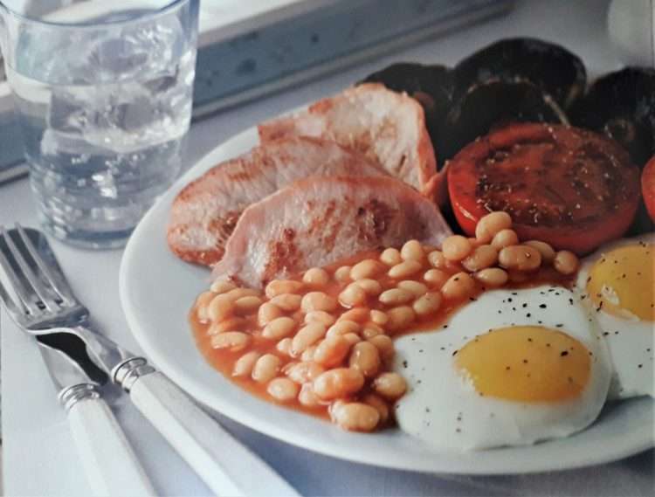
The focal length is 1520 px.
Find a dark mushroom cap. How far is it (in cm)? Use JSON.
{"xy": [526, 65], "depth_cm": 57.6}
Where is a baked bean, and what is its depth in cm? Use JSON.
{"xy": [338, 383], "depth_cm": 44.0}
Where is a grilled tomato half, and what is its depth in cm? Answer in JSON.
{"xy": [548, 184], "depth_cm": 50.6}
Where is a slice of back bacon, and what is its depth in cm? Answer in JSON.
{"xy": [327, 225], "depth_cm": 50.3}
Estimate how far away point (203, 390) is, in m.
0.45
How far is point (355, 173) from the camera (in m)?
0.53
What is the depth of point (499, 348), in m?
0.44
